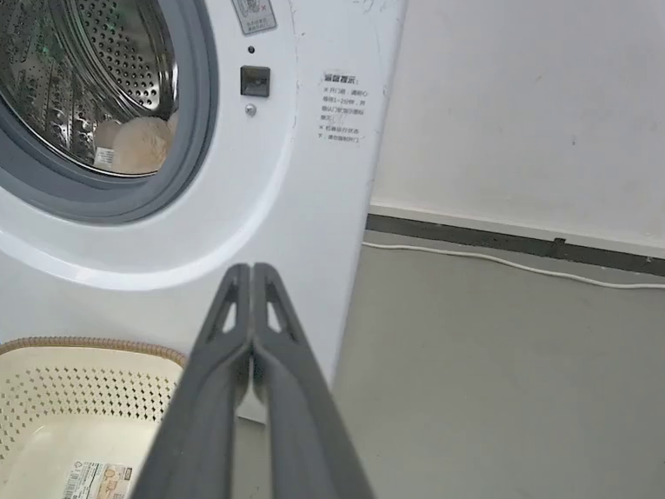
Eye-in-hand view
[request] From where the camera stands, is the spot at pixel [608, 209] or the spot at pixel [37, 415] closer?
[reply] the spot at pixel [37, 415]
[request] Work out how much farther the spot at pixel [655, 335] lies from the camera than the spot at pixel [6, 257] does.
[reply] 389 mm
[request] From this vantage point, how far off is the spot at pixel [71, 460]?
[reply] 510 mm
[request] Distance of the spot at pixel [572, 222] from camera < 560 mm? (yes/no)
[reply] no
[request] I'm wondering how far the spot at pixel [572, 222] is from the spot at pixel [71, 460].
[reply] 965 mm
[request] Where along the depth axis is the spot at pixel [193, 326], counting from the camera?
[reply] 461 mm
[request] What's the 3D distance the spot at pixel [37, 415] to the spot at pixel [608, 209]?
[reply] 1040 mm
